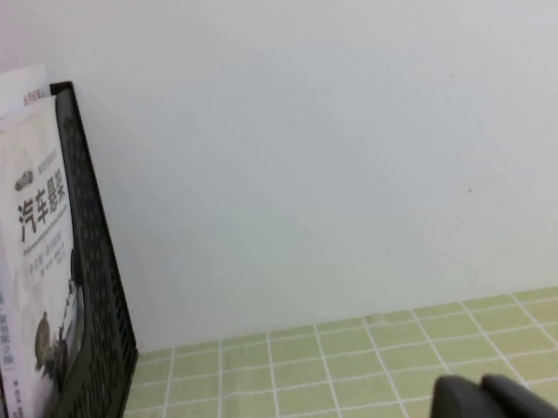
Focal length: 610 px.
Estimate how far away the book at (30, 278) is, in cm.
37.3
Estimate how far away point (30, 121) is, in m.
0.38
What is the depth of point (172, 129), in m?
0.53
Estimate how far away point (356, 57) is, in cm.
50.4
